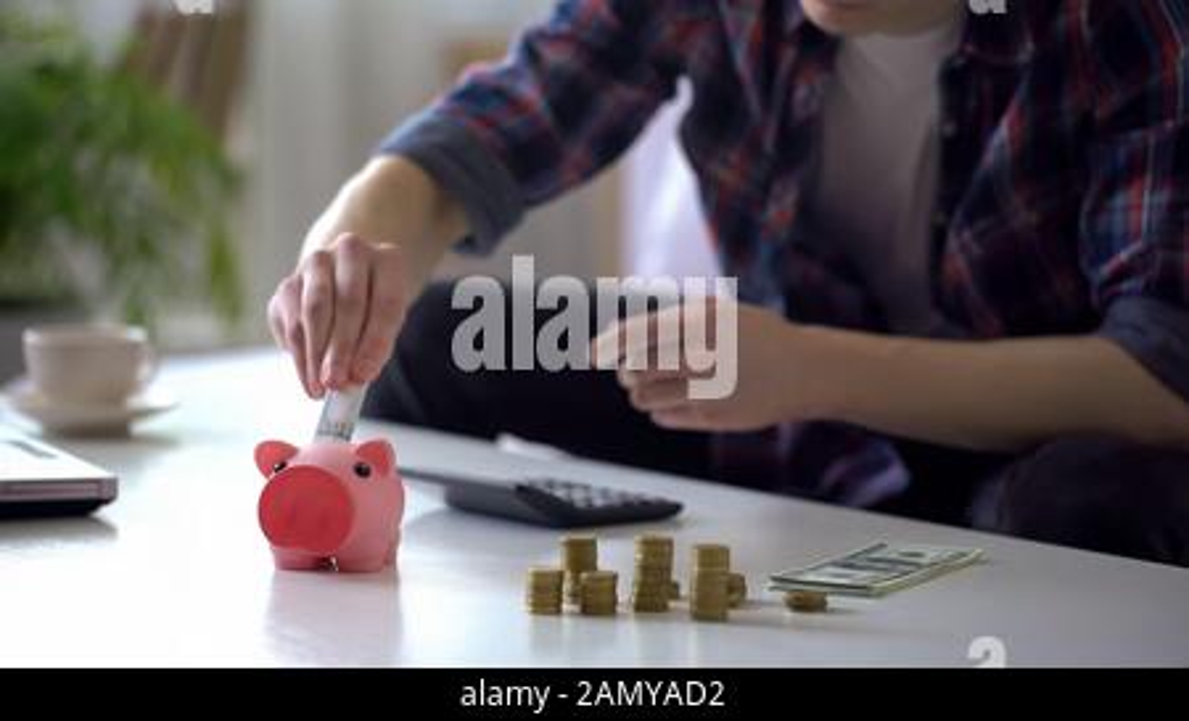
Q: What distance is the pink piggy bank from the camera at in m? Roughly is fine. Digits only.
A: 1.9
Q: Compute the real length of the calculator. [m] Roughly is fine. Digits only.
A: 0.2
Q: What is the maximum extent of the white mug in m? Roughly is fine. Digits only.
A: 0.1
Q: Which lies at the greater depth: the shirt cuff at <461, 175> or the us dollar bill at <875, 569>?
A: shirt cuff
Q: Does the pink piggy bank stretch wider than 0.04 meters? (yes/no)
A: yes
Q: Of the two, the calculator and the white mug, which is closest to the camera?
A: calculator
